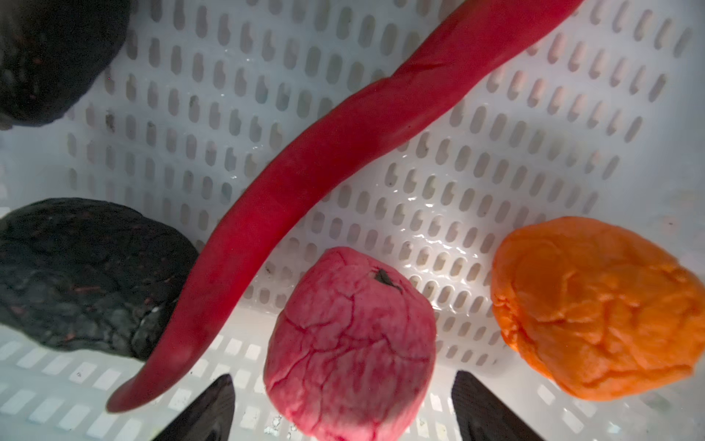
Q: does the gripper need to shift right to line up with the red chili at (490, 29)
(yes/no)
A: Yes
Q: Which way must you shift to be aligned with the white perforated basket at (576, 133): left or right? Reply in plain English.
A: For alignment with the white perforated basket at (576, 133), the direction of travel is right.
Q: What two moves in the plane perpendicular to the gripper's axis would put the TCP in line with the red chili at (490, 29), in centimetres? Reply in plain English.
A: The sideways and vertical offset from the gripper's axis to the red chili at (490, 29) is 5.3 centimetres to the right and 11.1 centimetres up.
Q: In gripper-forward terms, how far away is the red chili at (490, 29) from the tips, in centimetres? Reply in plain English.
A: The gripper's remaining advance to be level with the red chili at (490, 29) is 4.6 centimetres.
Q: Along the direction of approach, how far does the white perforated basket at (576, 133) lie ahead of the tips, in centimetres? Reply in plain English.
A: The approach-axis offset between the TCP and the white perforated basket at (576, 133) is 6.1 centimetres.
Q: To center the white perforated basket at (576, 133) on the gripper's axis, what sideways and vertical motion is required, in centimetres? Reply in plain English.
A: The sideways and vertical offset from the gripper's axis to the white perforated basket at (576, 133) is 11.0 centimetres to the right and 7.8 centimetres up.
